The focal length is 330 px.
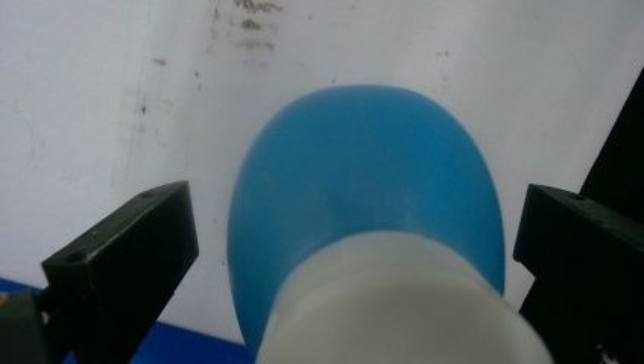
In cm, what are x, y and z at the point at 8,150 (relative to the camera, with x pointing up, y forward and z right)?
(2.1, 21.7, -20.8)

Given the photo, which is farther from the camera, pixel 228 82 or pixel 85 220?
pixel 85 220

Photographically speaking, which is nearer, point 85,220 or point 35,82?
point 35,82

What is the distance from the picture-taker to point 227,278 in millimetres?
238

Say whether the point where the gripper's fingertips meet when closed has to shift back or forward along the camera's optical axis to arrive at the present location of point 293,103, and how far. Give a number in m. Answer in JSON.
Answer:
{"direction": "forward", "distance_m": 0.093}

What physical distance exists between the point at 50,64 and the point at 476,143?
0.274 m

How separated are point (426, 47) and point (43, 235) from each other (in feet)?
0.947

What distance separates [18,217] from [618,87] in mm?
408

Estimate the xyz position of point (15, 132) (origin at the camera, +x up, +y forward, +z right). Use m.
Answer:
(0.032, 0.214, -0.200)

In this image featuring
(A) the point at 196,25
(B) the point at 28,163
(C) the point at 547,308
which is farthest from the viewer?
(C) the point at 547,308

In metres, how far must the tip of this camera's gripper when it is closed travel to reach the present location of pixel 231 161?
0.127

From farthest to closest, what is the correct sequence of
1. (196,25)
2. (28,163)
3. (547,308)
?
(547,308)
(28,163)
(196,25)

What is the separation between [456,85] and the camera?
20.6 cm

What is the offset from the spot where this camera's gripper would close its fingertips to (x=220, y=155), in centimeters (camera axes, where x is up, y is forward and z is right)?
(2.5, 10.3, -7.6)

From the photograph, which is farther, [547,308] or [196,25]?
[547,308]

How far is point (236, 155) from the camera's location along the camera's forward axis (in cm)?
21.7

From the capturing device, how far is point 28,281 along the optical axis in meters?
0.240

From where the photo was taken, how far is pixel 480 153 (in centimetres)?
21.6

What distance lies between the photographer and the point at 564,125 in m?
0.212

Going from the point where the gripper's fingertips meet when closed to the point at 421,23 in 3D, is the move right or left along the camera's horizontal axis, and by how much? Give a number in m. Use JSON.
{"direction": "right", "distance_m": 0.050}

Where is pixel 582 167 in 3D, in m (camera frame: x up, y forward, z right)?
(0.010, 0.219, 0.174)

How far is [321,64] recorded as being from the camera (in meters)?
0.203

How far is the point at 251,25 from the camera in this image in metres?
0.198

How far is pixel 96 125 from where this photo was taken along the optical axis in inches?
8.35

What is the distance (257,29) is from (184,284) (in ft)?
0.599

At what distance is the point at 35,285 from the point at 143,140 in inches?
5.62

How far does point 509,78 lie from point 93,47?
25.8cm
